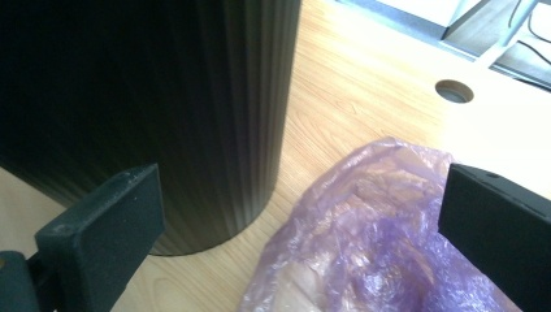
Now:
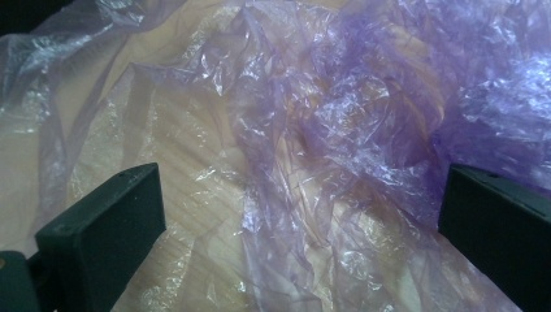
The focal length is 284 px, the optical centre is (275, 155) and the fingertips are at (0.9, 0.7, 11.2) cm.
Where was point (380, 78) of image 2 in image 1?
[397, 266]
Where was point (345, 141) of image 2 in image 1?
[376, 299]
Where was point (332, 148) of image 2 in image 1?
[370, 301]
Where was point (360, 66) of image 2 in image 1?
[388, 257]
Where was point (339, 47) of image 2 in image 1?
[379, 235]
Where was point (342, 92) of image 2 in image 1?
[377, 271]
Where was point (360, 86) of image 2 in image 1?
[387, 268]
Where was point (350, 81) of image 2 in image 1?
[382, 264]
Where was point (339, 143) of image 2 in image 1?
[373, 299]
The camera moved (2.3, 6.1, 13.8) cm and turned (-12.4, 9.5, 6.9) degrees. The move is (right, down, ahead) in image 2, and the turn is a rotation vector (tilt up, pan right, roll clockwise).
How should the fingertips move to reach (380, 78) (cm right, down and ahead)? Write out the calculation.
Same point in image 1: (397, 266)
Lens distortion: small
Corrected for the turn = (397, 266) rotated by (12.4, -9.5, -6.9) degrees = (347, 185)
Disparity in y = 185 - 78 = 107 px
Pixels from centre = 185 - 155 = 30 px
Depth = (focal length * move down - pixels from centre * move ahead) / disparity = (284 * 6.1 - 30 * 13.8) / 107 = (1732.4 - 414) / 107 = 1318.4 / 107 = 12.3 cm
Right of the camera = (x - centre x) * depth / focal length = (380 - 275) * 12.3 / 284 = 4.5 cm
Down from the camera = (y - centre y) * depth / focal length = (78 - 155) * 12.3 / 284 = -3.3 cm
Offset = (right, down, depth) - fingertips = (4.5, -3.3, 12.3) - (0.9, 0.7, 11.2) = (3.6, -4.0, 1.1) cm
Between the fingers? no
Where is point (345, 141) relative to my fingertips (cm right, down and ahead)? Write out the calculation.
Same point in image 1: (376, 299)
Lens distortion: small
Corrected for the turn = (376, 299) rotated by (12.4, -9.5, -6.9) degrees = (331, 215)
Disparity in y = 215 - 141 = 74 px
Pixels from centre = 215 - 155 = 60 px
Depth = (focal length * move down - pixels from centre * move ahead) / disparity = (284 * 6.1 - 60 * 13.8) / 74 = (1732.4 - 828) / 74 = 904.4 / 74 = 12.2 cm
Right of the camera = (x - centre x) * depth / focal length = (345 - 275) * 12.2 / 284 = 3.0 cm
Down from the camera = (y - centre y) * depth / focal length = (141 - 155) * 12.2 / 284 = -0.6 cm
Offset = (right, down, depth) - fingertips = (3.0, -0.6, 12.2) - (0.9, 0.7, 11.2) = (2.1, -1.3, 1.0) cm
Between the fingers? maybe
